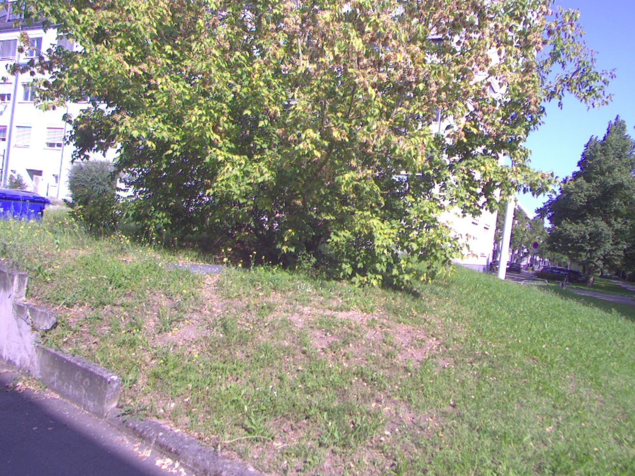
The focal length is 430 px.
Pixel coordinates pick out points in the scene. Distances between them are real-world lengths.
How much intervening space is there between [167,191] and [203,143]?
118 cm

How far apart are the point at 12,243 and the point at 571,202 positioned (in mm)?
39911

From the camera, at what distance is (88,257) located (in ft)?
17.6

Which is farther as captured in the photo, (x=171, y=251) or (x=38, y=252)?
(x=171, y=251)

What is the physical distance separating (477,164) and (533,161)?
1.03m

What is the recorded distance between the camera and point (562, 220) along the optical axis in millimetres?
35852

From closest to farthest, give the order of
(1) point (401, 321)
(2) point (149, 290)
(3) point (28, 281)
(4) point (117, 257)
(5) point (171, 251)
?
1. (3) point (28, 281)
2. (2) point (149, 290)
3. (1) point (401, 321)
4. (4) point (117, 257)
5. (5) point (171, 251)

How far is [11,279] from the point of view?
3832 mm

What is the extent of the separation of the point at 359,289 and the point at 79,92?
5.11 m

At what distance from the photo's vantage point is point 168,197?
7.13m

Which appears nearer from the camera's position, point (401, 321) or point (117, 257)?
point (401, 321)

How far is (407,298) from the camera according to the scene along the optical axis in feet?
20.2

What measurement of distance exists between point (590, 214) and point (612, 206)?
156 cm

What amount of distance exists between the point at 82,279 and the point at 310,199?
9.19ft

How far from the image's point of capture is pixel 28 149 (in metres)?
31.6

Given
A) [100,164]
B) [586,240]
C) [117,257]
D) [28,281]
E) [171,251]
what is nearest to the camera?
[28,281]

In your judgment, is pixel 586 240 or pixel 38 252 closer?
pixel 38 252

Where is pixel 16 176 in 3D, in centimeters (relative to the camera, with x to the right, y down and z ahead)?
(-2091, -408, 3140)

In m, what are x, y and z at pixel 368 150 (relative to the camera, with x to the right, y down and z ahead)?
(0.77, -1.25, 6.39)

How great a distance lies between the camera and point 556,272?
147ft

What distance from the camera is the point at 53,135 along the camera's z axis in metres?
30.5

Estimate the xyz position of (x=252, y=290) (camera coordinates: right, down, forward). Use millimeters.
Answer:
(-734, 580, 5009)

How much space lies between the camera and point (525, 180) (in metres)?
6.42
